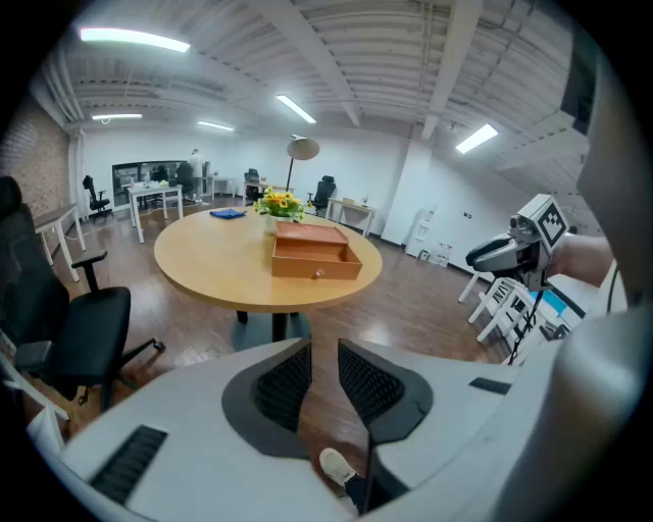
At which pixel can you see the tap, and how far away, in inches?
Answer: I can't spot any tap.
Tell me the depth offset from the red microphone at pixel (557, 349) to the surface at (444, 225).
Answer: I'd need a view that shows the red microphone, and this one doesn't.
Work out which of the surface at (363, 222) and the knob is closer to the camera.
Answer: the knob
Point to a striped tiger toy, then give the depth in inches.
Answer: I can't find the striped tiger toy in this picture.
